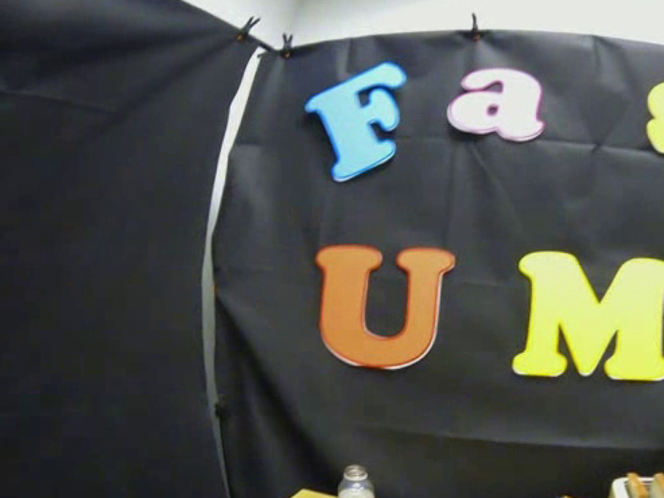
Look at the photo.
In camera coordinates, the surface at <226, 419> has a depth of 1049 mm.
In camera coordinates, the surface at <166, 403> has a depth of 935 mm.
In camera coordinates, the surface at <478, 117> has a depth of 929 mm.
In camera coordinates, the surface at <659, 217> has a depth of 714 mm.
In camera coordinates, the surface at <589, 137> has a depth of 817 mm.
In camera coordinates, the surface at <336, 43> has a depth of 1168 mm.
